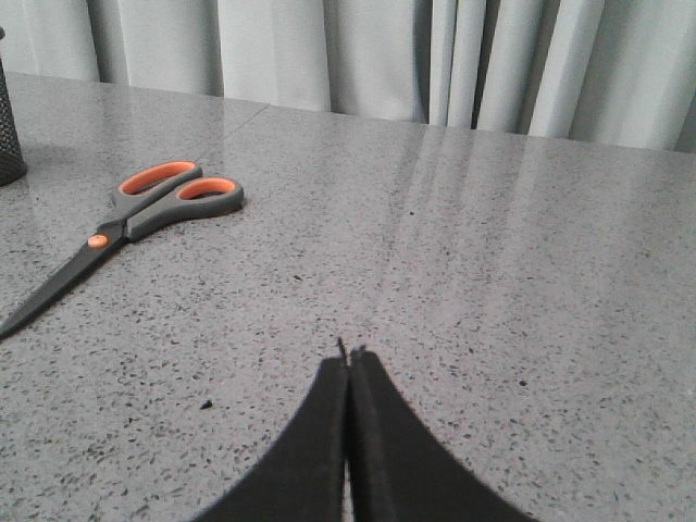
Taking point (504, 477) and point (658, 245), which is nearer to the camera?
point (504, 477)

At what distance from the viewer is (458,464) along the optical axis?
0.07 meters

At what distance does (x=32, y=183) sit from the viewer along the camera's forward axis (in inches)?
14.75

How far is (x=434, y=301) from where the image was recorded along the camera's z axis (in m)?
0.28

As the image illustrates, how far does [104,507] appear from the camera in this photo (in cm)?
16.7

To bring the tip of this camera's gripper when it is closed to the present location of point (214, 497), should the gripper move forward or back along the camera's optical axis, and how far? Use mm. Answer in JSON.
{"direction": "forward", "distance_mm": 55}

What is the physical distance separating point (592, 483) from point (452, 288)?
0.12 metres

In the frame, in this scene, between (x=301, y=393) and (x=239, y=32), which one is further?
(x=239, y=32)

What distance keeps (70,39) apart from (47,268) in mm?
470

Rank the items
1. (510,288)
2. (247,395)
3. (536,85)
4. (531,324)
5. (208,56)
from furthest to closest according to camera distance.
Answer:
(208,56)
(536,85)
(510,288)
(531,324)
(247,395)

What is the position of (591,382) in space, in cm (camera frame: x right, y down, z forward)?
(10.4, 5.8, 23.4)

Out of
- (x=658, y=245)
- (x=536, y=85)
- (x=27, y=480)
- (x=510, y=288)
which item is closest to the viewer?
(x=27, y=480)

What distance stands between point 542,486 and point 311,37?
1.763 feet

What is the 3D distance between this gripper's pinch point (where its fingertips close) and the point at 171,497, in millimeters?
92

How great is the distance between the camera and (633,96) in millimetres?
588

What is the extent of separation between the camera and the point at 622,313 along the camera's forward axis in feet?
0.93

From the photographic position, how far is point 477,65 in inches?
23.44

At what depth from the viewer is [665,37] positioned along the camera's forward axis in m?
0.54

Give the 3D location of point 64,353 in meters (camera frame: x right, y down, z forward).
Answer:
(-0.121, 0.044, 0.226)

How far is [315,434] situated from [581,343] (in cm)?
21.2

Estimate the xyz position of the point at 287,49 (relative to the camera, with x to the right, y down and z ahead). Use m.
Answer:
(-0.072, -0.225, 0.602)

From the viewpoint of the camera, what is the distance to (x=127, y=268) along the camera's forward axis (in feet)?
0.95

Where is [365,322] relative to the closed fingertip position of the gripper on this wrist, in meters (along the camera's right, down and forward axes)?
(0.006, 0.004, 0.143)

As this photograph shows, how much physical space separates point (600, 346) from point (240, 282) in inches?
7.22

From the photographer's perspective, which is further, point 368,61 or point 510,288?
point 368,61

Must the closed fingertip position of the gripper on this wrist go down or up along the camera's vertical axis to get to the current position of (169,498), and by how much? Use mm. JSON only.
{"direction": "down", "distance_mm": 47}

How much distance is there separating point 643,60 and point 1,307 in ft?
2.00
